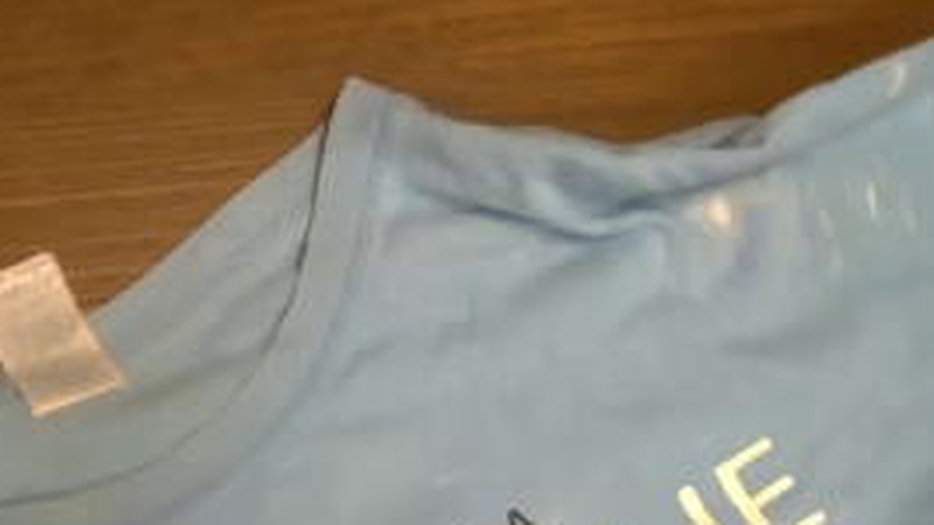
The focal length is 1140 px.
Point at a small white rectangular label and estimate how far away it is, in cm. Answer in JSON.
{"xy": [22, 302], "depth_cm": 32.5}
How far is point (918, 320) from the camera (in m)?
0.371
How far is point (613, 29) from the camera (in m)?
0.377
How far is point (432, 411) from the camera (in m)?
0.336
